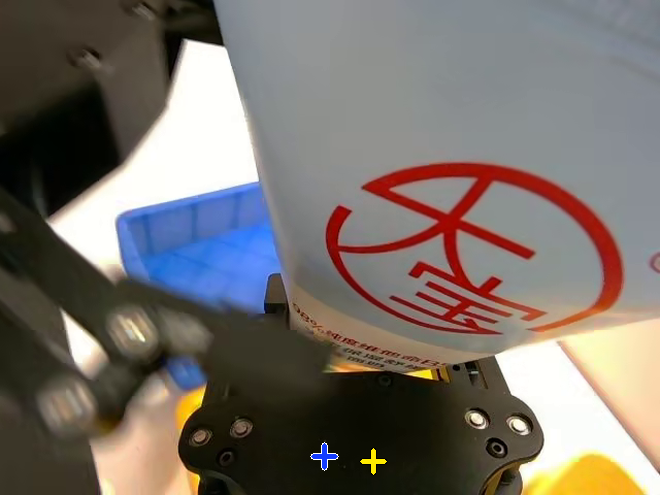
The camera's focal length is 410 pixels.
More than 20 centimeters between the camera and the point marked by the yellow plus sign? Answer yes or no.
No.
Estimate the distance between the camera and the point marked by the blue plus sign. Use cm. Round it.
9 centimeters.
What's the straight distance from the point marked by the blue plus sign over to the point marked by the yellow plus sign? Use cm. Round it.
1 centimeter.
